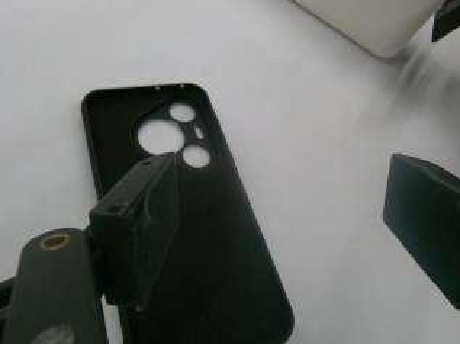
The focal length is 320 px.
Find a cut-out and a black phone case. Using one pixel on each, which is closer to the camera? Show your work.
Cut-out: pixel (160, 134), depth ≈ 20.2 cm
Black phone case: pixel (218, 301), depth ≈ 15.7 cm
Compare the depths: 15.7 < 20.2
Closer: black phone case
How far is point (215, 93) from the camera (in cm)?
23.6
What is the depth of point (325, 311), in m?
0.175
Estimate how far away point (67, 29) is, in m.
0.225
